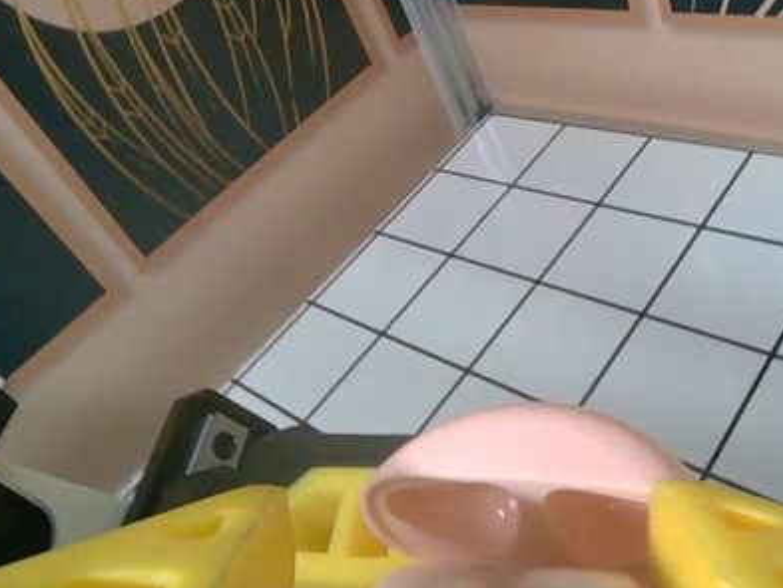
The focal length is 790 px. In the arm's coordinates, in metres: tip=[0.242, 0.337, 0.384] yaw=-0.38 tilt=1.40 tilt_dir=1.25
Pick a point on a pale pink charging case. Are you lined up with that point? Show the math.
Pale pink charging case: pixel (522, 485)
Where the gripper would land if lowered straight down: (496, 564)
Error right in the image: about 0.007 m
Error up in the image: about 0.005 m
Image right, in the arm's axes = (cos(yaw), sin(yaw)) = (cos(-0.38), sin(-0.38)) = (0.929, -0.371)
Image up, in the arm's axes = (-sin(yaw), cos(yaw)) = (0.371, 0.929)
Move = error right * image right + error up * image up = 0.007 * (0.929, -0.371) + 0.005 * (0.371, 0.929) = (0.008, 0.002) m
Goal = tip + move = (0.242, 0.337) + (0.008, 0.002) = (0.250, 0.339) m
Distance to move = sqrt(0.008^2 + 0.002^2) = 0.008 m
Lined up (within 0.02 m)? 0.008 < 0.02, so yes
